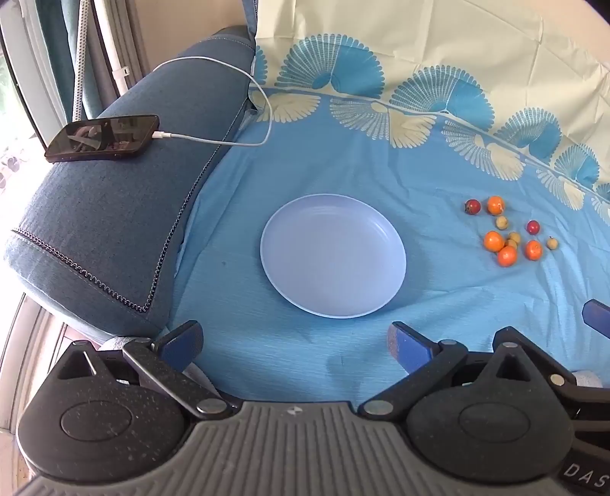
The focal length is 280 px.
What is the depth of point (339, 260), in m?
0.379
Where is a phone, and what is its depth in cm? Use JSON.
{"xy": [111, 138], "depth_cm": 26.5}
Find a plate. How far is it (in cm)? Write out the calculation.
Pixel: (331, 253)
Endpoints: (260, 256), (405, 256)
Size in the image = 405 - 260 = 145 px
Actual size: about 19.5 cm
Depth = focal length * actual size / size in the image = 280 * 19.5 / 145 = 37.7 cm
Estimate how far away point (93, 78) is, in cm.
52.3
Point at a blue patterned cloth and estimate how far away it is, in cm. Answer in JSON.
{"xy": [416, 168], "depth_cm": 50.7}
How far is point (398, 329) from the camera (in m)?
0.125
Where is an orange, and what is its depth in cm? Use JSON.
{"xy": [492, 242], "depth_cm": 39.5}
